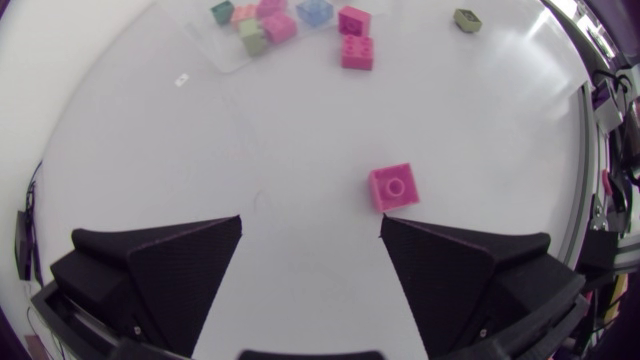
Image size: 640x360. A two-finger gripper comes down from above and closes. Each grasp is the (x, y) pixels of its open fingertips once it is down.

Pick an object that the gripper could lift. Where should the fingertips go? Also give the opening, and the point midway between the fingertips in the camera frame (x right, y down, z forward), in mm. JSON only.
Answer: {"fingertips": [[332, 53], [382, 58]], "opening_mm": 53, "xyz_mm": [49, -112, 214]}

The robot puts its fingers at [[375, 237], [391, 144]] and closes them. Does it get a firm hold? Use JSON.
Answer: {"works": true}

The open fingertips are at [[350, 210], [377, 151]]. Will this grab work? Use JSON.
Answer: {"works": false, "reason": "slips"}

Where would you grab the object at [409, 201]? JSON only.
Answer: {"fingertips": [[357, 196], [421, 183]]}

